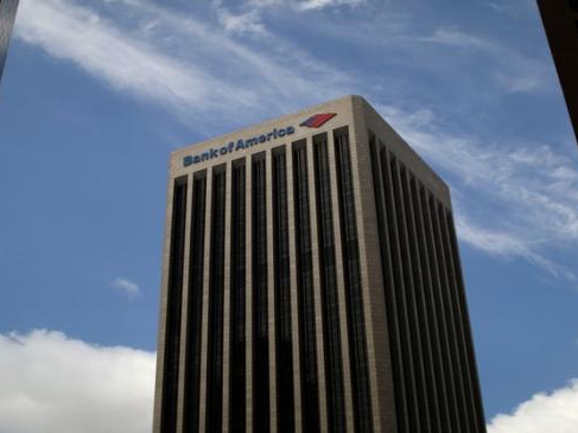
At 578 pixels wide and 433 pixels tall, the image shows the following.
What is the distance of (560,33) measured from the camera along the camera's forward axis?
78006 millimetres

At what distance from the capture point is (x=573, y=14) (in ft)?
261

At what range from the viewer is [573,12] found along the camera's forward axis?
79.8 metres

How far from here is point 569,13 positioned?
7953cm

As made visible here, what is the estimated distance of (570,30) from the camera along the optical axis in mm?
78215
